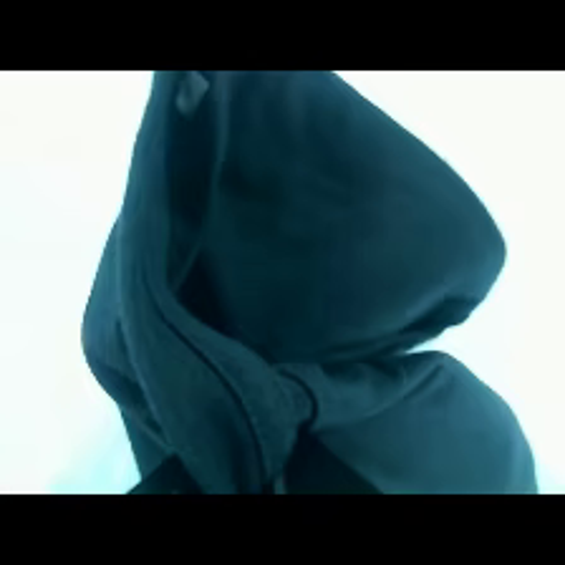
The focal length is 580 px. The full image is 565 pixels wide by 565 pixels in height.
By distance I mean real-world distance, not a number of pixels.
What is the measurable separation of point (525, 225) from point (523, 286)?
4.5 cm

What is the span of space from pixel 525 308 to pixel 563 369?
0.048m

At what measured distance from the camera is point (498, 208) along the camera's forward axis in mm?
429

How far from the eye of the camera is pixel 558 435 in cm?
38.9

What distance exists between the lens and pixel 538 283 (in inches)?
16.10

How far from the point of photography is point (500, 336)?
41.2cm

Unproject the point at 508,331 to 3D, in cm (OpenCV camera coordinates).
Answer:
(18.7, 1.3, 41.1)

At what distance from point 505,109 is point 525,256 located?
0.117m

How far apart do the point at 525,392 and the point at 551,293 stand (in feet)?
0.233

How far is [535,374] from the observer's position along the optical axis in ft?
1.313

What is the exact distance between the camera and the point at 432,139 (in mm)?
457

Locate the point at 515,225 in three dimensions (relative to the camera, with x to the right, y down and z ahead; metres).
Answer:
(0.197, -0.064, 0.422)

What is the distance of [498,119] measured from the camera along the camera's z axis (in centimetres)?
44.2

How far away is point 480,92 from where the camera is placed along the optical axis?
45.1cm

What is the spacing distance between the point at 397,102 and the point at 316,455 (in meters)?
0.398

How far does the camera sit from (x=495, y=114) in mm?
443

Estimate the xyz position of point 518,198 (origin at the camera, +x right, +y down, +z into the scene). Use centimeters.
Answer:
(20.0, -8.5, 42.5)
